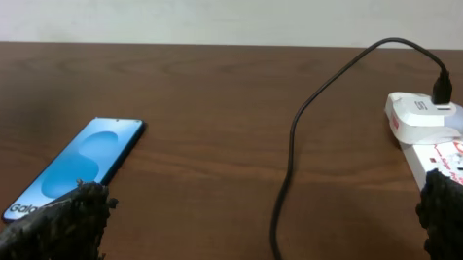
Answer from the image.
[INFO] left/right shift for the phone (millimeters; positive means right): -183
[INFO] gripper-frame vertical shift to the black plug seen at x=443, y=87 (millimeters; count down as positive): 57
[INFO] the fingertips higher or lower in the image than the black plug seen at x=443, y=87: lower
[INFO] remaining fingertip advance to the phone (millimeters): 211
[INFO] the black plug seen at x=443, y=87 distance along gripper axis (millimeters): 229
